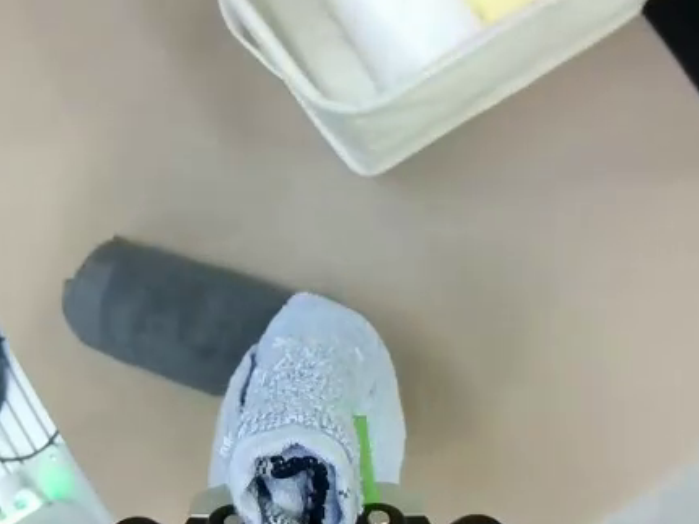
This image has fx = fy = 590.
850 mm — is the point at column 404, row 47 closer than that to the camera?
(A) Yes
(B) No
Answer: A
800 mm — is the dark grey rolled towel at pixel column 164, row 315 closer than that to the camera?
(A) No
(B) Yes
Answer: B
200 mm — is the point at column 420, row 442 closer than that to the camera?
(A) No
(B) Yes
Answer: A
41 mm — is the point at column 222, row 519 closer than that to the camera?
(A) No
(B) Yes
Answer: A
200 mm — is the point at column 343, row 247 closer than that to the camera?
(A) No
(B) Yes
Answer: A
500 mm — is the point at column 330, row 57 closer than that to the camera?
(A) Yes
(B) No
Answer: A
